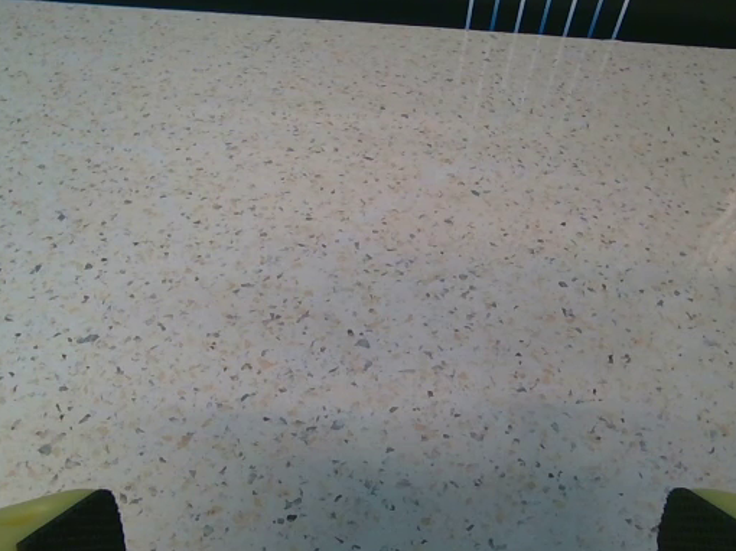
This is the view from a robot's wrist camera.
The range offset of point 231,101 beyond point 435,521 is 15.9 cm.
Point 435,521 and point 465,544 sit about 1.1 cm from each other.
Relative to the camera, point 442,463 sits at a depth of 18.0 cm.
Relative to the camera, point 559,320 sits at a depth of 22.4 cm.
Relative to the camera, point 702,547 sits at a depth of 7.8 cm.
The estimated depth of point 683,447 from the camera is 18.7 cm.
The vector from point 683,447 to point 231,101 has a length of 27.9 cm.
